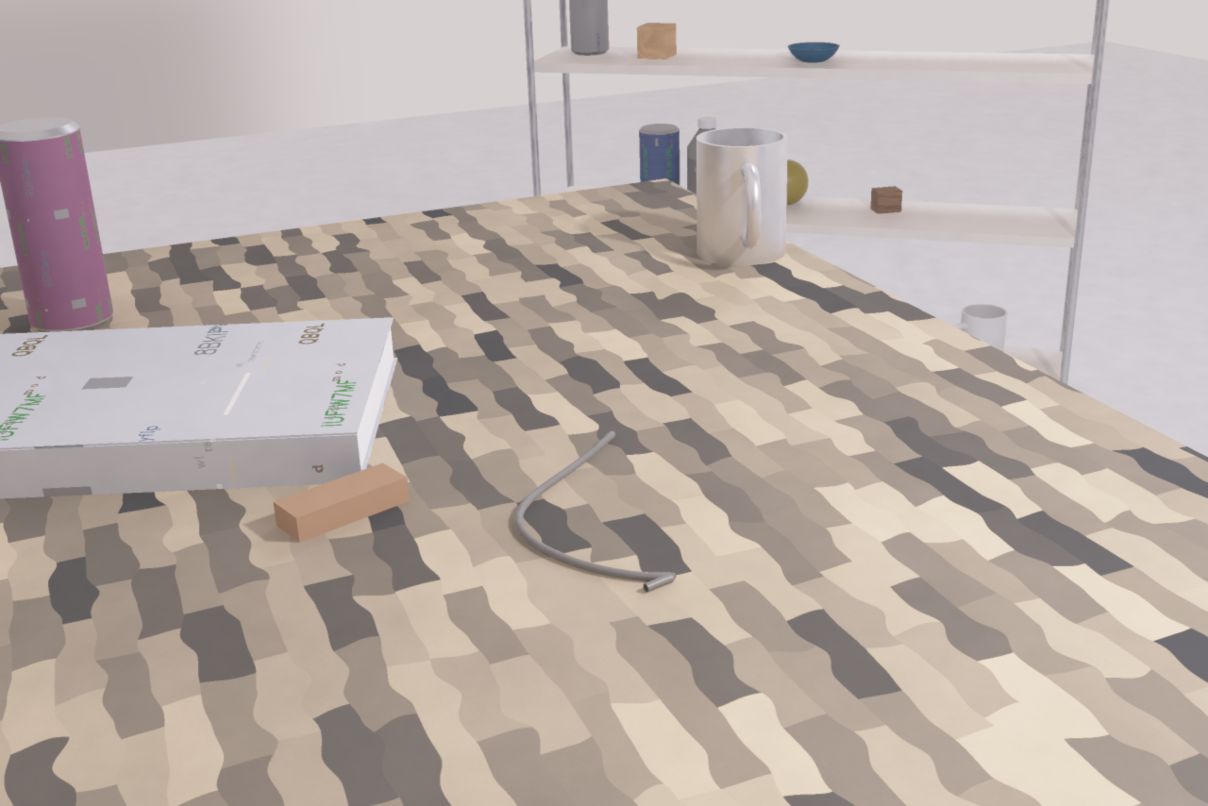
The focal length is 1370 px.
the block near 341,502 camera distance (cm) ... 64.1
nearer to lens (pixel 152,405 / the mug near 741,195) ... pixel 152,405
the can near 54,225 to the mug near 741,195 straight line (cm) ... 45.9
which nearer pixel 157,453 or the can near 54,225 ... pixel 157,453
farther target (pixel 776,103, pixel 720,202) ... pixel 776,103
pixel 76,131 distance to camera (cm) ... 87.2
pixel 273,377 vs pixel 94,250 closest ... pixel 273,377
